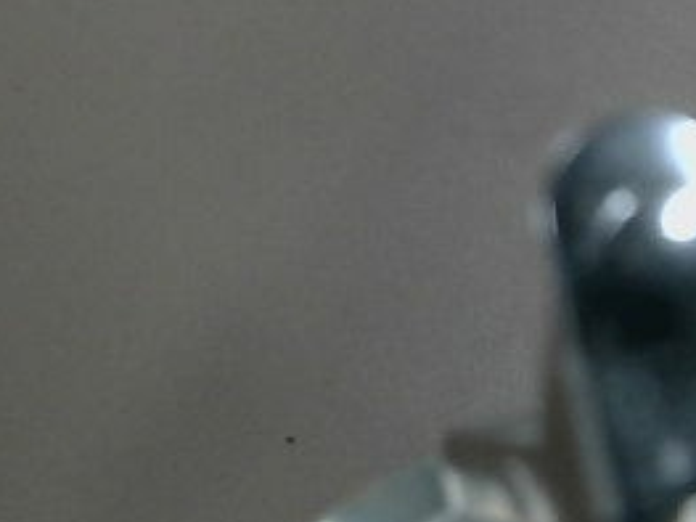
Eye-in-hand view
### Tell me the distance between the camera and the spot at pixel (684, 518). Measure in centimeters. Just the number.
14.2

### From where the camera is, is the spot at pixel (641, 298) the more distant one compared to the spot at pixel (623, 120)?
Nope

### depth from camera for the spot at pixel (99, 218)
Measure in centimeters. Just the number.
36.4

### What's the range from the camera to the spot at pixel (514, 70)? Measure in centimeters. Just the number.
40.5

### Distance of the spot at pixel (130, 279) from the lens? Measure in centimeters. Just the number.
35.9

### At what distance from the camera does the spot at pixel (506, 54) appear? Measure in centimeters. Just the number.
40.7

